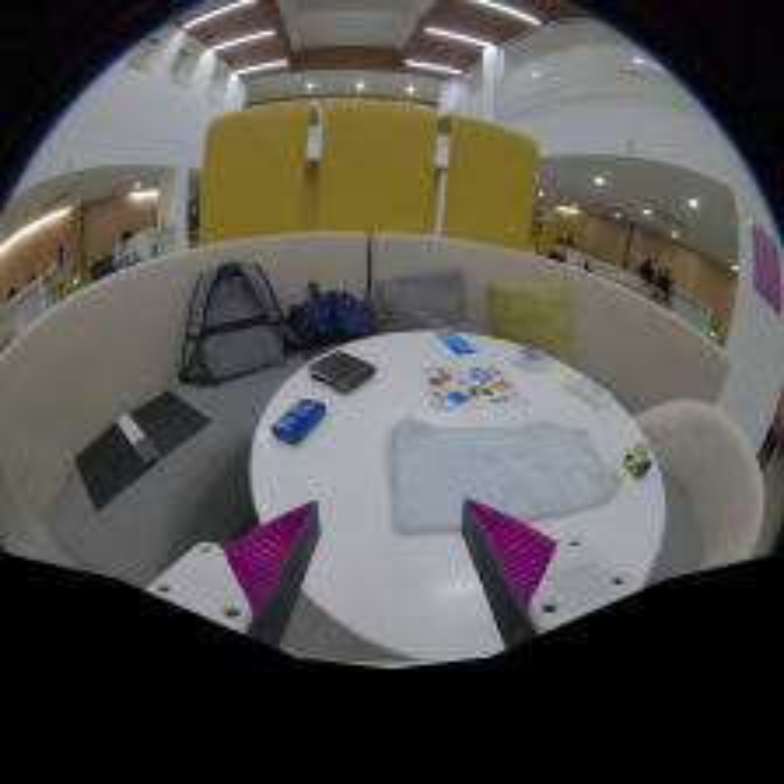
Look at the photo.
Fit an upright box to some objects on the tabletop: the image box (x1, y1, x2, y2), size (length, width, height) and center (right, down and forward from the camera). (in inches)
- light blue towel: [388, 420, 620, 532], [14.8, 7.6, 0.7], [7.3, 4.7, 17.3] in

